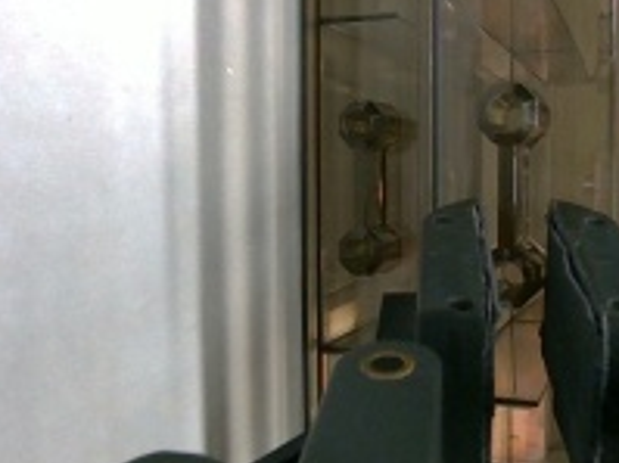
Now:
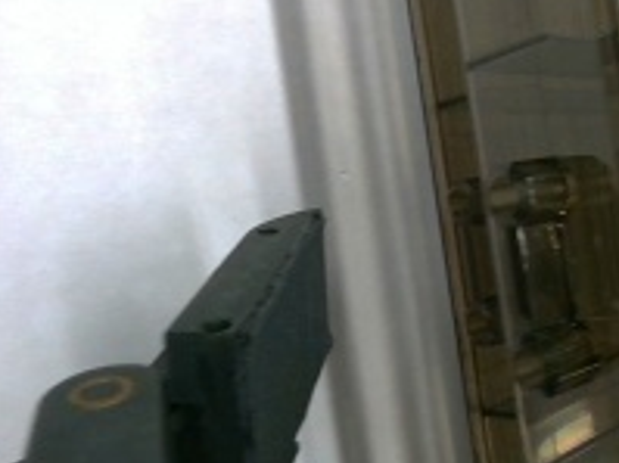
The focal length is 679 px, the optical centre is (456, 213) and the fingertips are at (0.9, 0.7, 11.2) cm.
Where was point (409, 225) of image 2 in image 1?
[277, 132]
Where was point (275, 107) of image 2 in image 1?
out of view
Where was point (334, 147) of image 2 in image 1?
[227, 40]
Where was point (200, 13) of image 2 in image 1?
out of view
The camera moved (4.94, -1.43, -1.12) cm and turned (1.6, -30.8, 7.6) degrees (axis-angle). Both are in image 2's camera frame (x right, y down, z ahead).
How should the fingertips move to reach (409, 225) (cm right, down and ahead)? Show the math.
In image 1: (277, 132)
Lens distortion: small
With the camera's turn undone = (277, 132) rotated by (-1.6, 30.8, -7.6) degrees = (642, 151)
Parallax in x = 642 - 409 = 233 px
Pixels from centre = 642 - 456 = 186 px
Depth = (focal length · move right - pixels from centre · move ahead) / parallax = (679 · 4.94 - 186 · (-1.12)) / 233 = (3354.26 - (-208.32)) / 233 = 3562.58 / 233 = 15.3 cm
Right of the camera = (x - centre x) · depth / focal length = (409 - 456) · 15.3 / 679 = -1.1 cm
Down from the camera = (y - centre y) · depth / focal length = (225 - 213) · 15.3 / 679 = 0.3 cm
Offset = (right, down, depth) - fingertips = (-1.1, 0.3, 15.3) - (0.9, 0.7, 11.2) = (-2.0, -0.4, 4.1) cm
Is that point where the fingertips would close? no
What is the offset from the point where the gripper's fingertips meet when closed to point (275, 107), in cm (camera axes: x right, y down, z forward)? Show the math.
In image 1: out of view, so can't triangulate
Depth by eye ≈ 13.3 cm
Right of the camera = (x - centre x) · depth / focal length = (275 - 456) · 13.3 / 679 = -3.5 cm
Down from the camera = (y - centre y) · depth / focal length = (107 - 213) · 13.3 / 679 = -2.1 cm
Offset = (right, down, depth) - fingertips = (-3.5, -2.1, 13.3) - (0.9, 0.7, 11.2) = (-4.4, -2.8, 2.1) cm
Is that point where the fingertips would close? no
